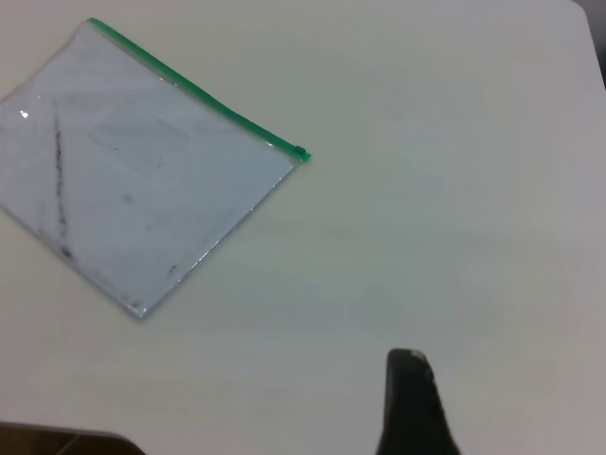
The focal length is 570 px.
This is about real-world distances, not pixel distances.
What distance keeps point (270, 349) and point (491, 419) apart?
175mm

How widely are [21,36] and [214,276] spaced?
365 millimetres

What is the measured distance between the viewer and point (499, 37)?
63.8 centimetres

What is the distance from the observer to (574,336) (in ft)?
1.523

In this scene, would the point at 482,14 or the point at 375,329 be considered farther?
the point at 482,14

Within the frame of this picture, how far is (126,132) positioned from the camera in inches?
22.65

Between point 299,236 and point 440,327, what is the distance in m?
0.144

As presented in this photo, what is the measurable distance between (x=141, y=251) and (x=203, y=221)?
2.37 inches

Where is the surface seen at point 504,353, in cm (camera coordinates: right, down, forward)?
(16.2, 9.5, 45.6)

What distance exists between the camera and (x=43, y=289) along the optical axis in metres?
0.499

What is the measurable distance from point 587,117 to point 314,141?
0.276 meters

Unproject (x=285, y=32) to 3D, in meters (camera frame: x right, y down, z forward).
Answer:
(-0.014, -0.221, 0.640)

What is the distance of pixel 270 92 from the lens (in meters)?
0.596

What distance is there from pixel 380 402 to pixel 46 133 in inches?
16.08

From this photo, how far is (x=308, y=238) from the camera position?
1.690ft

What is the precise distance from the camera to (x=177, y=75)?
2.006 ft

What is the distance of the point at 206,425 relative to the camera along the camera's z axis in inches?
17.09

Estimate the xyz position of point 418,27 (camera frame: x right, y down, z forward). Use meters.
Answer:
(0.133, -0.227, 0.644)

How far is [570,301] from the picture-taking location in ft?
1.573

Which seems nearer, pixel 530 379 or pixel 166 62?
pixel 530 379

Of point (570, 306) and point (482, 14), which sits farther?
point (482, 14)
